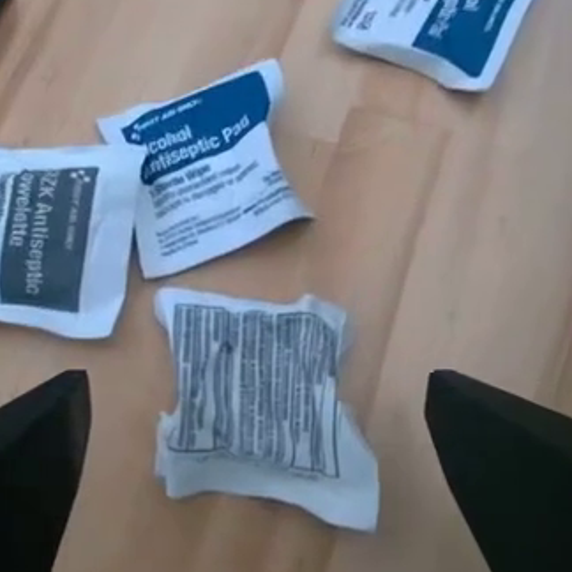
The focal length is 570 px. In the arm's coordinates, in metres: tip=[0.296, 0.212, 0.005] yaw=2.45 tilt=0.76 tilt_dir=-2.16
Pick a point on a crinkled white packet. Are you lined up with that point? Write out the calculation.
Crinkled white packet: at (253, 401)
Where the gripper would land, going straight down: (266, 411)
Error right in the image ≈ -0.003 m
Error up in the image ≈ 0.002 m
Image right, in the arm's axes = (cos(yaw), sin(yaw)) = (cos(2.45), sin(2.45)) = (-0.770, 0.638)
Image up, in the arm's axes = (-sin(yaw), cos(yaw)) = (-0.638, -0.770)
Move = error right × image right + error up × image up = -0.003 × (-0.770, 0.638) + 0.002 × (-0.638, -0.770) = (0.001, -0.003) m
New position = tip + move = (0.296, 0.212) + (0.001, -0.003) = (0.297, 0.209) m
Distance to move = √(0.001² + (-0.003)²) = 0.003 m
Lined up (within 0.02 m)? 0.003 < 0.02, so yes
